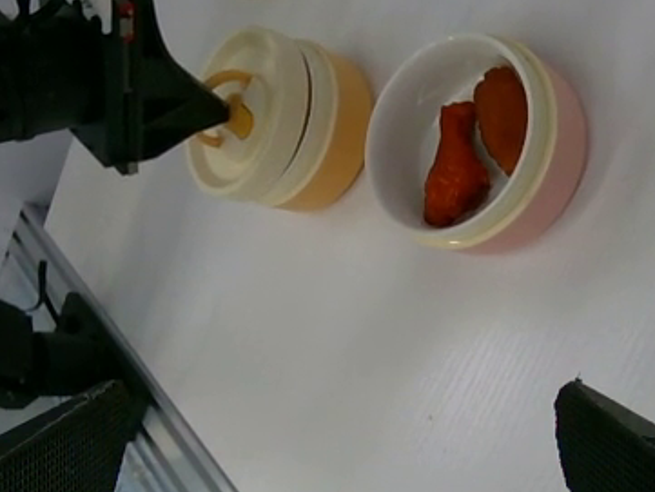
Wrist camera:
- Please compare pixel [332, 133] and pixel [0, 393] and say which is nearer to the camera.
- I'd say pixel [332, 133].
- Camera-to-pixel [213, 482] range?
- Depth: 0.559 metres.
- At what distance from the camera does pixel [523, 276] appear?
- Estimated at 0.388 metres.
